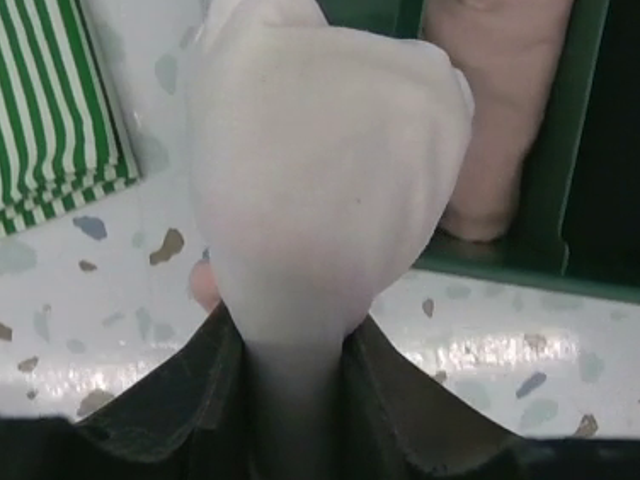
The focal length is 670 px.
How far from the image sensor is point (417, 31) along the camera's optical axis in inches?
9.24

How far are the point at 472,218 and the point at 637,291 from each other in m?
0.061

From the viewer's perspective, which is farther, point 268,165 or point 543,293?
point 543,293

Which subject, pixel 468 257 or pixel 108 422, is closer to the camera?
pixel 108 422

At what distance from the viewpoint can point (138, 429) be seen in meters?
0.076

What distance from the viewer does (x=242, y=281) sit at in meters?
0.115

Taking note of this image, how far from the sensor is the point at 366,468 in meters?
0.096

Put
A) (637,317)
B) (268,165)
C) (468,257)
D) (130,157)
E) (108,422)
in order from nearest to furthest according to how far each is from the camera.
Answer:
(108,422) → (268,165) → (468,257) → (130,157) → (637,317)

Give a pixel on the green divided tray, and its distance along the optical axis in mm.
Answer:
(627, 278), 230 mm

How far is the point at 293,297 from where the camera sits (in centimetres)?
11.4

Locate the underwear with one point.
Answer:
[320,184]

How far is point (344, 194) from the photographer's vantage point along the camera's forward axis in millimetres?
114

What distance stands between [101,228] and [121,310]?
1.49 inches

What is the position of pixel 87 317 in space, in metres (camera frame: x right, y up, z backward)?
(-0.105, -0.035, -0.299)

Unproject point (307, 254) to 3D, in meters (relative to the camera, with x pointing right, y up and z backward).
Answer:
(-0.002, -0.002, -0.112)

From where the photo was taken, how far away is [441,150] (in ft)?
0.405

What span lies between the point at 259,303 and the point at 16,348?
22.8 centimetres

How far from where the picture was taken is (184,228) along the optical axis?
0.963 ft

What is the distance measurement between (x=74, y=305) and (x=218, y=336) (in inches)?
8.12
